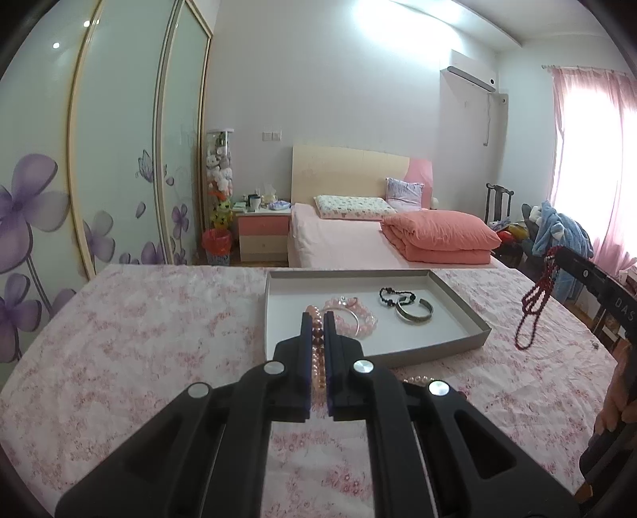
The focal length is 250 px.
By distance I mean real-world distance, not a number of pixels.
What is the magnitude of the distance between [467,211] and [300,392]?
3.29 meters

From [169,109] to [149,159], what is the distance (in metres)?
0.42

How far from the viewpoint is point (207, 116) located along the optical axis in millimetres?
1851

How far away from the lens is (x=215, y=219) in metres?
2.08

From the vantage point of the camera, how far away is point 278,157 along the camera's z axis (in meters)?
2.14

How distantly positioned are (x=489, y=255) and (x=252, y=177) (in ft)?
6.84

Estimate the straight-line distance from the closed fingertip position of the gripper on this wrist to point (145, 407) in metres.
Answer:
0.23

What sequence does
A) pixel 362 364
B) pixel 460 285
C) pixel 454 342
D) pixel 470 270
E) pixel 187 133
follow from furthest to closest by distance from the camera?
pixel 187 133 > pixel 470 270 > pixel 460 285 > pixel 454 342 > pixel 362 364

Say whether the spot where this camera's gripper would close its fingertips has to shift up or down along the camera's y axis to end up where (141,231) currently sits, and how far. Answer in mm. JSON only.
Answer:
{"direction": "up", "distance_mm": 197}

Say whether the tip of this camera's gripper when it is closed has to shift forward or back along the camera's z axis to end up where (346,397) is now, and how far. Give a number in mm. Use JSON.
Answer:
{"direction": "back", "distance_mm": 66}

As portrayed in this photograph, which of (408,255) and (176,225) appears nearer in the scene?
(408,255)

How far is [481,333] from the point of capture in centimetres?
28.6

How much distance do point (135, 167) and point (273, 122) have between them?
1.39m

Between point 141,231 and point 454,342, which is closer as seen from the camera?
point 454,342

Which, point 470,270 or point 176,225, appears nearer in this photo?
point 470,270

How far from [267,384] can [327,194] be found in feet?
7.55

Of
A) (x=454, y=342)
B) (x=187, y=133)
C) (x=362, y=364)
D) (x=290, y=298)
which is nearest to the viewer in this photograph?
(x=362, y=364)

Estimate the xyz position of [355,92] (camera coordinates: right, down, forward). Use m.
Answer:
(0.370, -1.629, 1.956)

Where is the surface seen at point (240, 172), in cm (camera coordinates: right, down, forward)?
(-72.9, -82.8, 213.3)

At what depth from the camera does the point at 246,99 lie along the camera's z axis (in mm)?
1848

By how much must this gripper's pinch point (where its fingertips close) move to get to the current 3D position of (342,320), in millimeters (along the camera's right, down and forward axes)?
(37, 54, 223)

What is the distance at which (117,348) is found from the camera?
244mm

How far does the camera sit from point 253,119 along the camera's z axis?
6.382 ft

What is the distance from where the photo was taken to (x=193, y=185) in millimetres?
1924

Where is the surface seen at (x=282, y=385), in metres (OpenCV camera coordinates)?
(-0.011, 0.040, 0.071)

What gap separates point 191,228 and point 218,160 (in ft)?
2.08

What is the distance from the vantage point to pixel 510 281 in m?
0.52
